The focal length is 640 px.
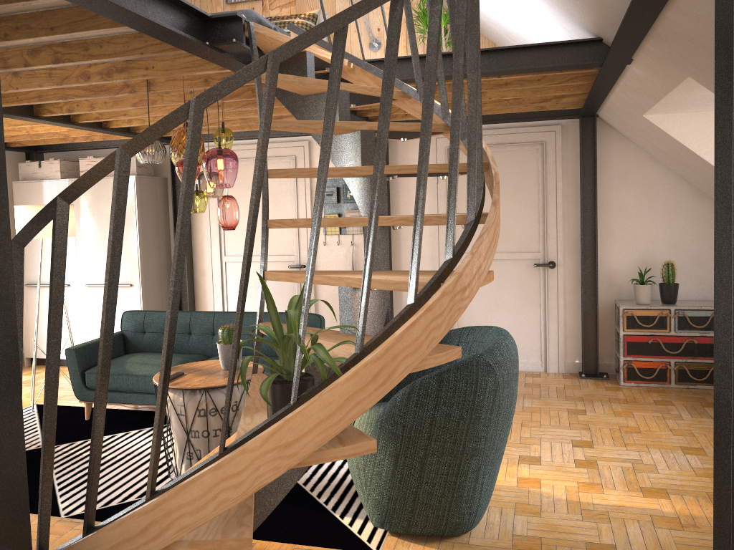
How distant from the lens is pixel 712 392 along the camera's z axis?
5.22m

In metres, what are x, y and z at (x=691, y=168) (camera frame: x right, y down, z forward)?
(2.54, -0.62, 4.96)

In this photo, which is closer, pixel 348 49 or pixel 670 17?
pixel 670 17

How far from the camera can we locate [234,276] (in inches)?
267

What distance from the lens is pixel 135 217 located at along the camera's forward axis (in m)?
6.39

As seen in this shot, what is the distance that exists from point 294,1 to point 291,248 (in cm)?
248

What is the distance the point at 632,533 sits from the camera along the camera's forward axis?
306 cm

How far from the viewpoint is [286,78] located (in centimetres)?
301

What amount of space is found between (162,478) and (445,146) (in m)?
3.81

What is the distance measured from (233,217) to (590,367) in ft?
11.8

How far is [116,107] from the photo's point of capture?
15.2ft

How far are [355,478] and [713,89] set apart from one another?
101 inches

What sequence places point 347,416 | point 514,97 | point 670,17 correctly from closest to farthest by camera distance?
1. point 347,416
2. point 670,17
3. point 514,97

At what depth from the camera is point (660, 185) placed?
5636mm

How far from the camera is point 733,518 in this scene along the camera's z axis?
1.22 metres

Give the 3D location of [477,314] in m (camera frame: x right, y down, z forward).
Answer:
(1.06, 0.64, 6.13)

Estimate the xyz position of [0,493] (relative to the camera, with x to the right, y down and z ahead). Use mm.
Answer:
(-995, 668, 1724)

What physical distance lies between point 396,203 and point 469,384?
3.58m

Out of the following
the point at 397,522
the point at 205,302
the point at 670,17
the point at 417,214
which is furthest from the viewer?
the point at 205,302

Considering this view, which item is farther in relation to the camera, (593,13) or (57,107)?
(57,107)

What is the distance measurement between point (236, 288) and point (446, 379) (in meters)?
4.30

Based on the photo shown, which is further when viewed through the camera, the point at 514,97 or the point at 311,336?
the point at 514,97

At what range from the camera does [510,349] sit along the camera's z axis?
3.06m
